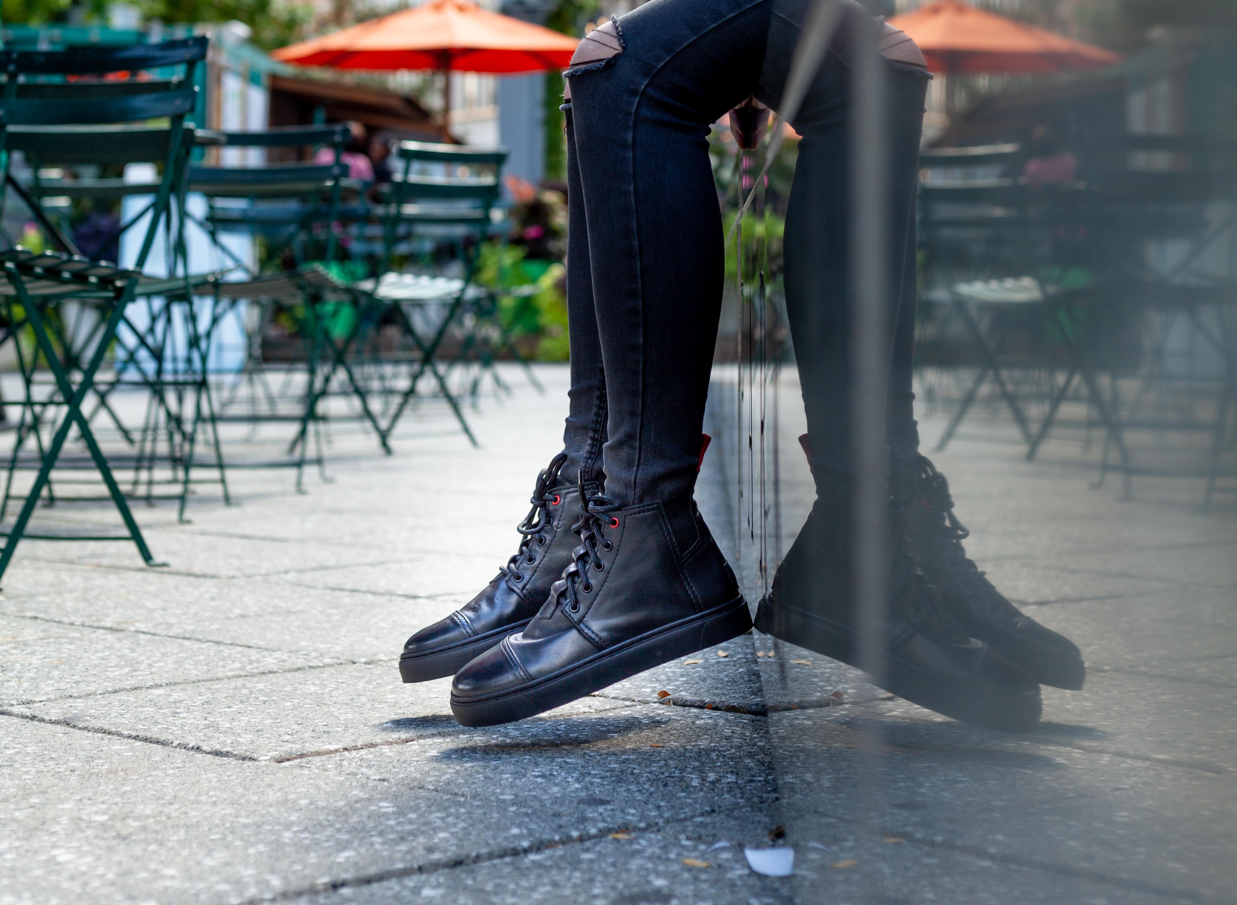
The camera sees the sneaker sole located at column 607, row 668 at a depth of 1.93 m.
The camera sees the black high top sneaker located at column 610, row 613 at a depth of 1.94 m.
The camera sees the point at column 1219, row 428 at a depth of 1.34 m.
